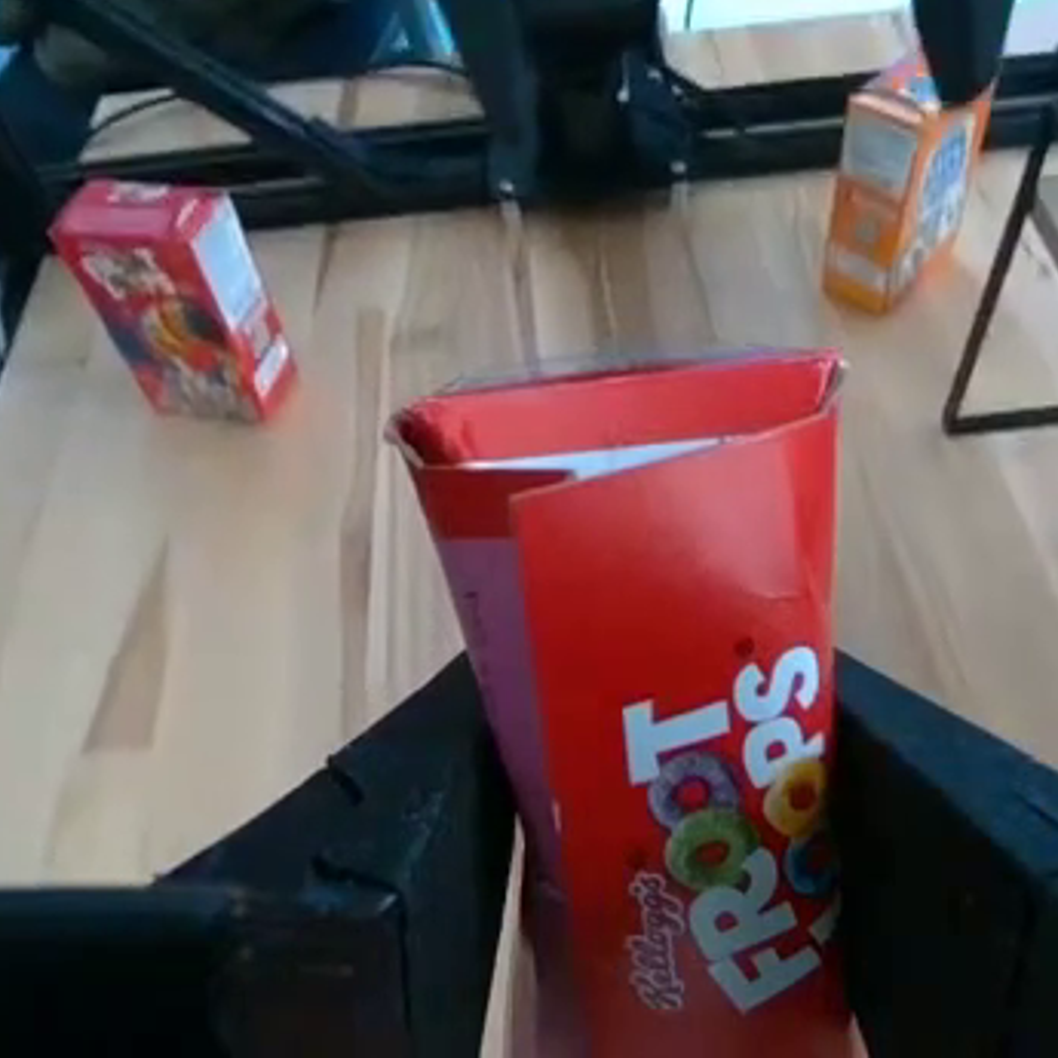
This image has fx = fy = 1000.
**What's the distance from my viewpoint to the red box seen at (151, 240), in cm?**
45.4

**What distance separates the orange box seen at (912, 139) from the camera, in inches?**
18.5

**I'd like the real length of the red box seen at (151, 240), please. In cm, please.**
13.4

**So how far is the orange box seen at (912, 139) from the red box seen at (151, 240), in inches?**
14.1

